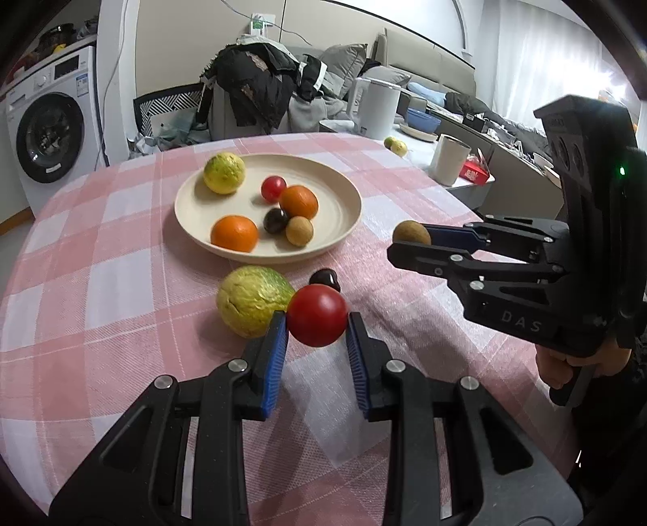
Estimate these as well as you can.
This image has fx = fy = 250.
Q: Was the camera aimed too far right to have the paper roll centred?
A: no
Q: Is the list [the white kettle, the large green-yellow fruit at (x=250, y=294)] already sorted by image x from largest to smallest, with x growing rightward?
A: yes
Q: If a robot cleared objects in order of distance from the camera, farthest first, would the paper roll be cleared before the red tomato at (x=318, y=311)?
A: yes
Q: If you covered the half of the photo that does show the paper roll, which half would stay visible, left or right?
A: left
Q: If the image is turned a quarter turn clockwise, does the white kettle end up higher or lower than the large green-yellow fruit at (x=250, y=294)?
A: lower
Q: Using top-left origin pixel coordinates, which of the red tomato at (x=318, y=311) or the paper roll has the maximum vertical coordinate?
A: the red tomato
